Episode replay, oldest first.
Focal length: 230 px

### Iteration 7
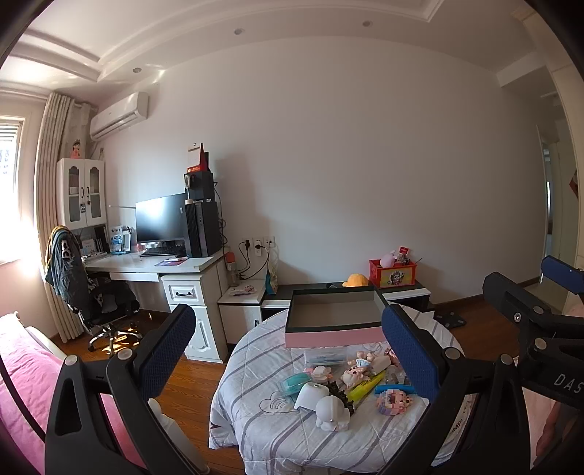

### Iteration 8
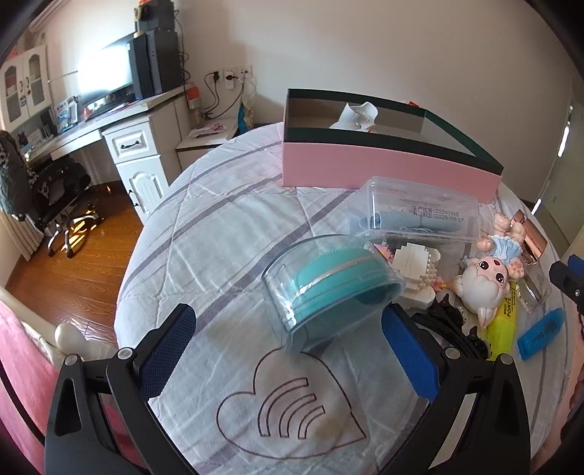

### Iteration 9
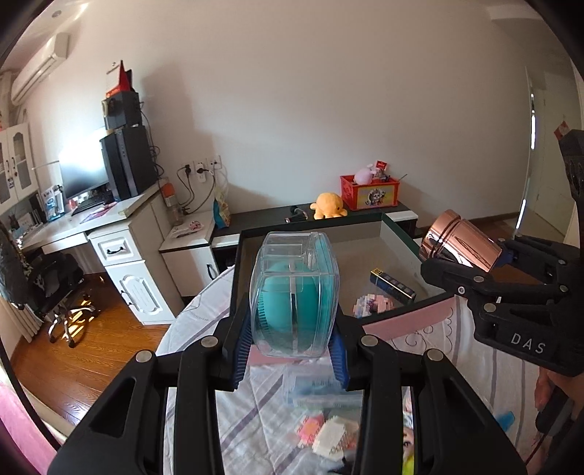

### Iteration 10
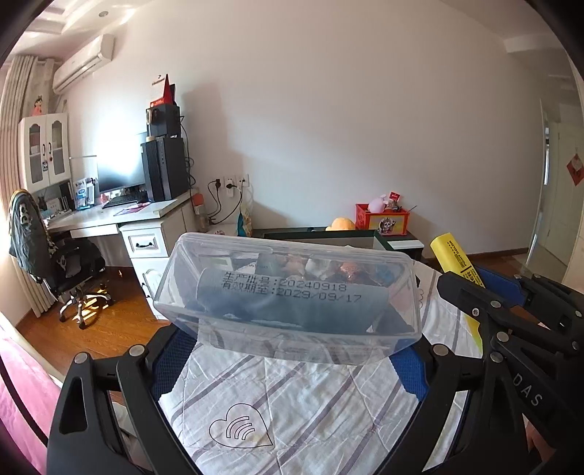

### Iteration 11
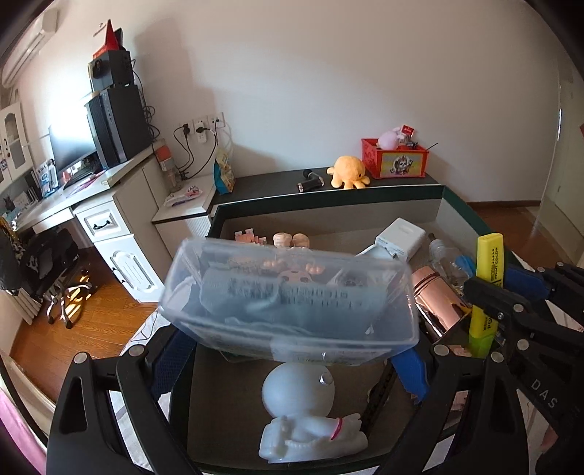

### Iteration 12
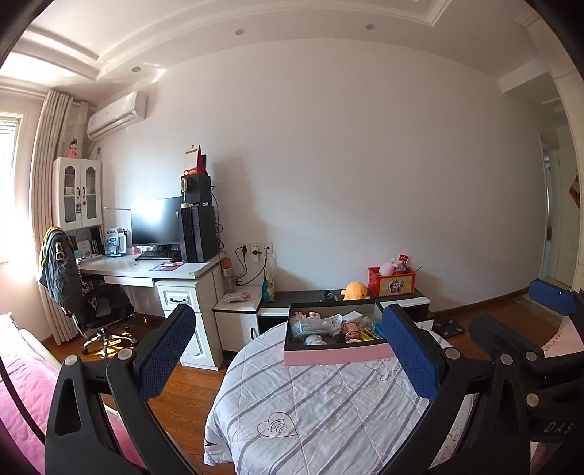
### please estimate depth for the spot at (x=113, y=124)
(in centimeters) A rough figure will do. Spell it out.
one hundred fifty-four centimetres

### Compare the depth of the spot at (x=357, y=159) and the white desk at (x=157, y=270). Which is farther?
the spot at (x=357, y=159)

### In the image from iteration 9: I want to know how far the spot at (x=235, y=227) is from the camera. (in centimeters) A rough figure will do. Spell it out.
one hundred twenty-six centimetres

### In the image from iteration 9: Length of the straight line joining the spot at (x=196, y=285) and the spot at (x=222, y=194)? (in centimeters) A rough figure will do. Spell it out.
fifty-six centimetres

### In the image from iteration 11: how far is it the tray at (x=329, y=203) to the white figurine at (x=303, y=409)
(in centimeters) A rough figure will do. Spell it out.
twenty centimetres

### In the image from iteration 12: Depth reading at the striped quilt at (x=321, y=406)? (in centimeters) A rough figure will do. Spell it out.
thirty-four centimetres

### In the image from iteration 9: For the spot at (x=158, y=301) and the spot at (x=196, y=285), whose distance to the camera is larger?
the spot at (x=196, y=285)

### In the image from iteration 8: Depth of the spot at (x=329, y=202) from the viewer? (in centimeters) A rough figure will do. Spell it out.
nineteen centimetres

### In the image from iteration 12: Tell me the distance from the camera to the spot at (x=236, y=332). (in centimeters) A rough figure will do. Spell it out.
one hundred forty-two centimetres

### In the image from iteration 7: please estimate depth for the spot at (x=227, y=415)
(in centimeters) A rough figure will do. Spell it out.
thirty-seven centimetres

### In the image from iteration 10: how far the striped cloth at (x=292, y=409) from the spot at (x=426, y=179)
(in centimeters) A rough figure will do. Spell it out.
one hundred seventy-nine centimetres

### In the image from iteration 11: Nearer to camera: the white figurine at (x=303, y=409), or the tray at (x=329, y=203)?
the white figurine

